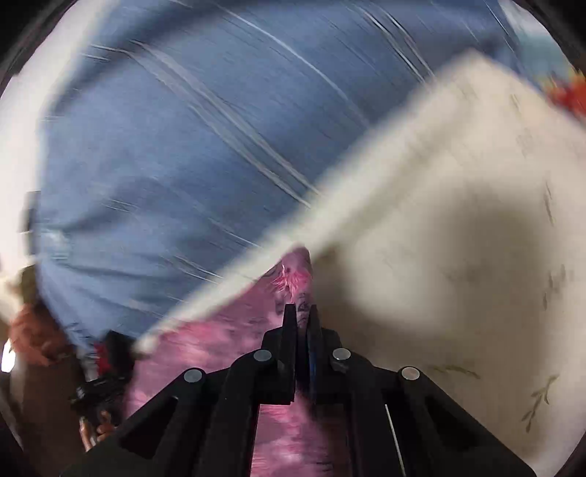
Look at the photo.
Does the camera see pixel (326, 214) from a shorter distance than pixel (220, 254)? (Y/N)
Y
depth check: pixel (227, 282) vs pixel (460, 116), which is farther
pixel (227, 282)
In terms of distance to the camera, which is greater: pixel (212, 229) or pixel (351, 306)?
pixel (212, 229)
Guess how far pixel (438, 146) is from the lens. Measure in inches. Digits only.
5.4
